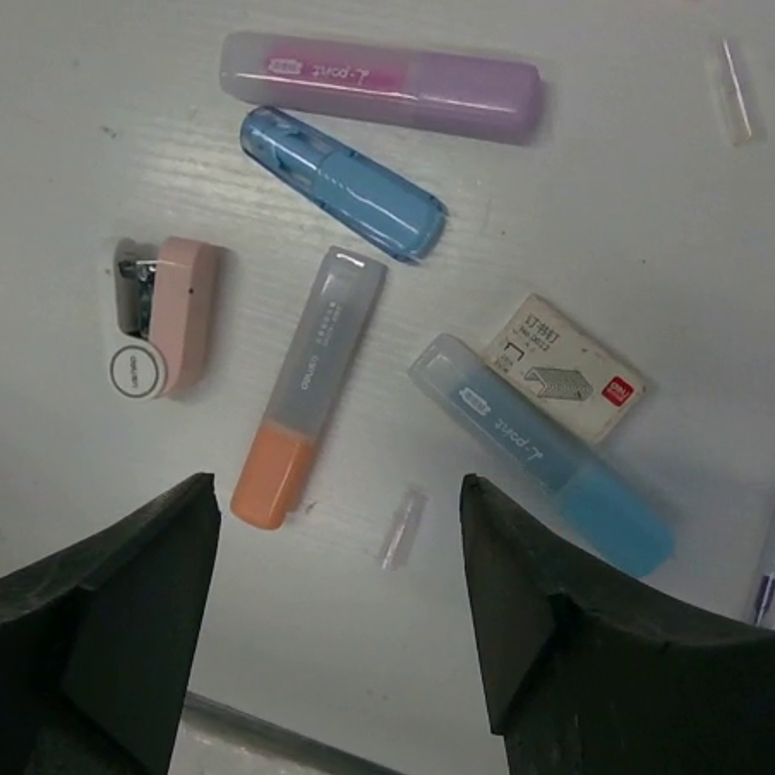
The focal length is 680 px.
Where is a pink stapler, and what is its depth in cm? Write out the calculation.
Pixel: (160, 304)
Endpoints: (148, 398), (167, 240)
Span in the image = √((167 - 148)² + (398 - 240)²) = 159 px
Physical span ≈ 6.2 cm
Distance from the camera = focal length × physical span / span in the image = 680 × 6.2 / 159 = 26.5 cm
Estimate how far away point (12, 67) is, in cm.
28.2
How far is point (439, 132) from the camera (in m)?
0.25
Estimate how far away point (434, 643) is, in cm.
28.6
